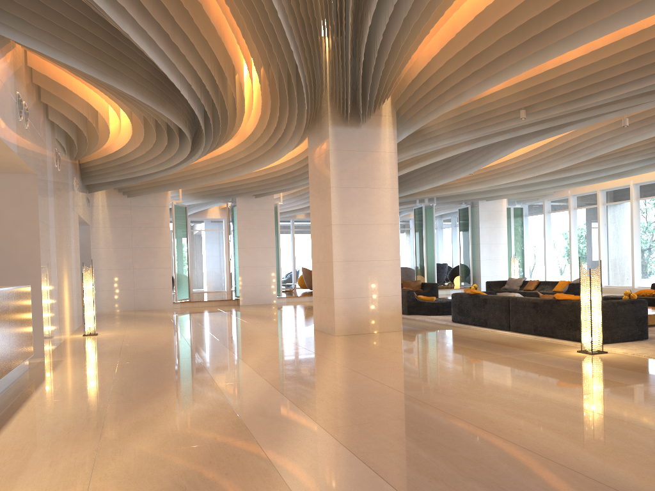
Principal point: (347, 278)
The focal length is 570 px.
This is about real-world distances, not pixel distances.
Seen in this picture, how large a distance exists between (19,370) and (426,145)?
8.26 m

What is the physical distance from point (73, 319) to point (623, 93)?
10775 millimetres

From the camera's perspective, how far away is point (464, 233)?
22.3 meters

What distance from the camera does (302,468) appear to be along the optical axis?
3.28 meters

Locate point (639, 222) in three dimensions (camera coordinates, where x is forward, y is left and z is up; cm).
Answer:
(1797, -926, 178)

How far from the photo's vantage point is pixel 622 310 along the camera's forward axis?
765 centimetres

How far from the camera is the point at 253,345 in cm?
867

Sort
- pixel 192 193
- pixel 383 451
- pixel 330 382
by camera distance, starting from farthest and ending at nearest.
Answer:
pixel 192 193
pixel 330 382
pixel 383 451

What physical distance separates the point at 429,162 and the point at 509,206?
34.4 ft

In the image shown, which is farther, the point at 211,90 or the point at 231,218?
the point at 231,218

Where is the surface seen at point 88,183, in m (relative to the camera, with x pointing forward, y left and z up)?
(14.70, 6.70, 2.45)

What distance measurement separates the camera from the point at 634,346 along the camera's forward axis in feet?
24.1

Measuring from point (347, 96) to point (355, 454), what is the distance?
7134mm

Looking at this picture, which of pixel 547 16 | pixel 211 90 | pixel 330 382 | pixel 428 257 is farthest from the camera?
pixel 428 257

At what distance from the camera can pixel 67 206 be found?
11.4 metres

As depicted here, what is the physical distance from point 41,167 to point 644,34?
846cm

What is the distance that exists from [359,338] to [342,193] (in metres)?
2.46

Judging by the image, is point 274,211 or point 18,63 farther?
point 274,211

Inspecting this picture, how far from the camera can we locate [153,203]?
1786 cm

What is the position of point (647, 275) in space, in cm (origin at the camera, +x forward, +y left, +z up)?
(1778, -940, 7)

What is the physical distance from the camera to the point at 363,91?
968cm

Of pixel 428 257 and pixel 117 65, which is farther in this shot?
pixel 428 257

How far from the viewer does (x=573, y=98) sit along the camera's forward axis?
859 centimetres
